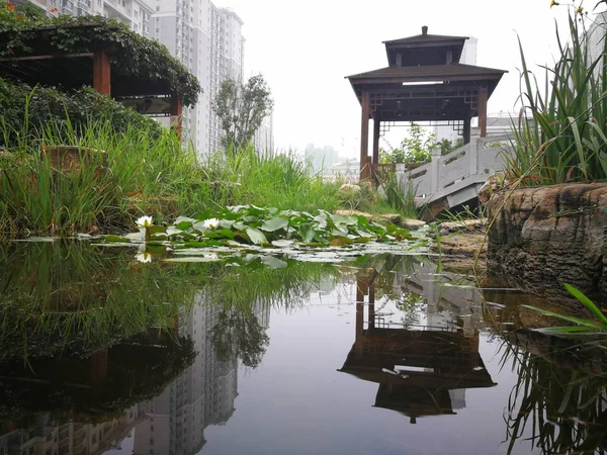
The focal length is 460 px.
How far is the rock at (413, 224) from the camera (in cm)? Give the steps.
Edges: (401, 221), (426, 224)
Real size ≈ 34.9 cm
Apparent size = √((426 − 401)² + (224 − 221)²) = 25 px
Depth = focal length × real size ÷ apparent size = 460 × 34.9 ÷ 25 = 642.2 cm
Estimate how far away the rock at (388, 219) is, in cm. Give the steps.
Edges: (378, 219), (401, 219)
Real size ≈ 30.9 cm
Apparent size = 401 − 378 = 23 px
Depth = focal length × real size ÷ apparent size = 460 × 30.9 ÷ 23 = 618.0 cm
